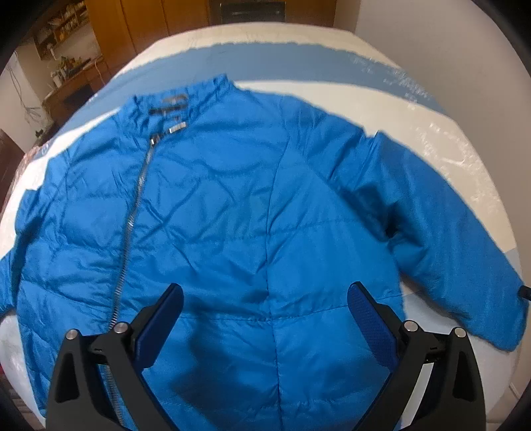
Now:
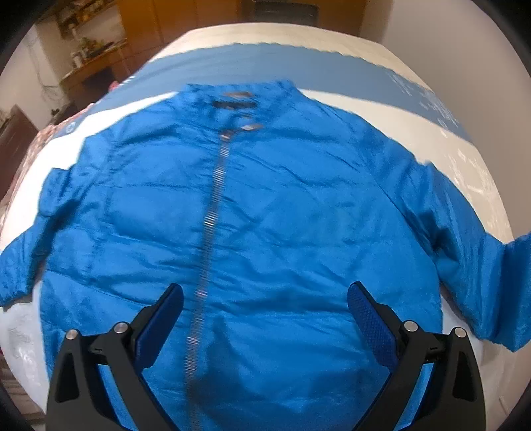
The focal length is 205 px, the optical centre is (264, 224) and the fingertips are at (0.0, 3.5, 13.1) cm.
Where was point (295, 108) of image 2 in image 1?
[222, 101]
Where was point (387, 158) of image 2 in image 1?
[322, 134]
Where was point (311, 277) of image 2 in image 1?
[212, 275]
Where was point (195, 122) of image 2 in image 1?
[131, 132]
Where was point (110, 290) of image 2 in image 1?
[57, 291]
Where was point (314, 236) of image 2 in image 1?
[221, 229]
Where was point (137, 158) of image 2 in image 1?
[85, 173]
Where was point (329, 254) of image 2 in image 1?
[236, 248]
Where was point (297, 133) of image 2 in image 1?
[219, 125]
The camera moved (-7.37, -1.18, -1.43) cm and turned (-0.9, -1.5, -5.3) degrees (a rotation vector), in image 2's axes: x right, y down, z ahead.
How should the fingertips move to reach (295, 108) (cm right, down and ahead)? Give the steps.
Match in image 1: (222, 101)
Lens distortion: too large to triangulate
Estimated depth ~ 23.8 cm
Right of the camera ~ 4.2 cm
Down from the camera ~ -15.3 cm
From the fingertips = (right, down, depth) - fingertips = (4.2, -15.3, 23.8) - (0.0, 3.5, 13.1) = (4.2, -18.8, 10.7) cm
Between the fingers? no
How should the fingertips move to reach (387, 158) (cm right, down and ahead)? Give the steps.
Match in image 1: (322, 134)
Lens distortion: too large to triangulate
Estimated depth ~ 20.8 cm
Right of the camera ~ 15.1 cm
Down from the camera ~ -8.1 cm
From the fingertips = (right, down, depth) - fingertips = (15.1, -8.1, 20.8) - (0.0, 3.5, 13.1) = (15.1, -11.6, 7.7) cm
Between the fingers? no
